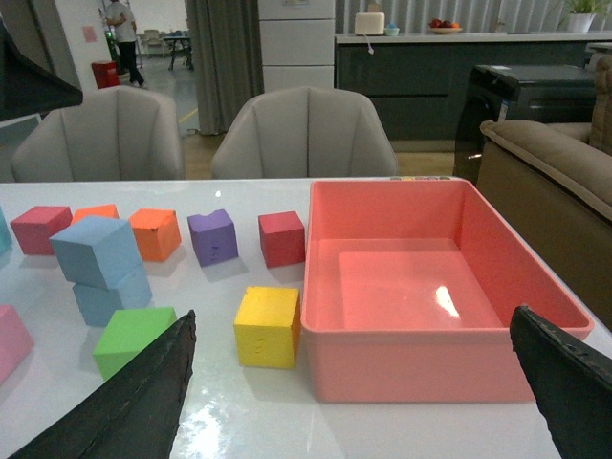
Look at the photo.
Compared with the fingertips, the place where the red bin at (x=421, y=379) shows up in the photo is lower.
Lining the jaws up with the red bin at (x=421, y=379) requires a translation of 96 millimetres to the right and 217 millimetres down.
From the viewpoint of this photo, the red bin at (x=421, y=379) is 345 millimetres away.
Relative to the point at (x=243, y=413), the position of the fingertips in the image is higher.
